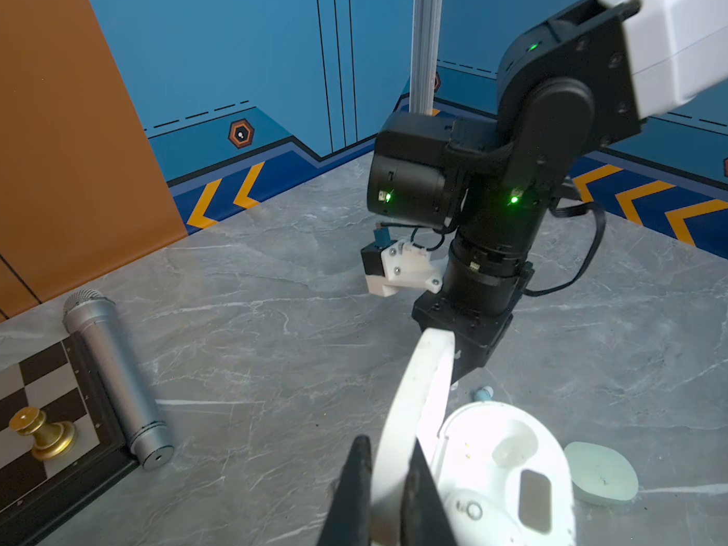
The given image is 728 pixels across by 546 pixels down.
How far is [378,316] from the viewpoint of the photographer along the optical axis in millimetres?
448

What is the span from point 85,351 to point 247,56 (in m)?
0.436

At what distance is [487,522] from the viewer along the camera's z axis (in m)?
0.088

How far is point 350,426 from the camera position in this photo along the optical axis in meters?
0.354

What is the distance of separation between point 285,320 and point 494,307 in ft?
0.895

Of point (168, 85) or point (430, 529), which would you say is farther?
point (168, 85)

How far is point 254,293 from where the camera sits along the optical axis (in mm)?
487

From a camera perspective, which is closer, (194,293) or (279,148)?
(194,293)

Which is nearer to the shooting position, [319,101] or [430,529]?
[430,529]

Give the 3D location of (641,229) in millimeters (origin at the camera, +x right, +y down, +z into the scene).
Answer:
(466, -69, 551)

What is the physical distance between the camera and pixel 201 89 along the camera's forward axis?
0.523 meters

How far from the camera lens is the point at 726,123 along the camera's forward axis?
0.472m

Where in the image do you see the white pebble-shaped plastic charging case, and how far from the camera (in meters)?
(504, 484), 0.101 meters

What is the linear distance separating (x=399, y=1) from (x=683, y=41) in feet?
2.271

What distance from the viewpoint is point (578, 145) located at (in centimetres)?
17.2

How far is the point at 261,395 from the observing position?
38.2cm

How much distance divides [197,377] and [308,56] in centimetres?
51.8

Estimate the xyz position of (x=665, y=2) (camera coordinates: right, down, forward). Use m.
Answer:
(0.131, -0.110, 0.138)
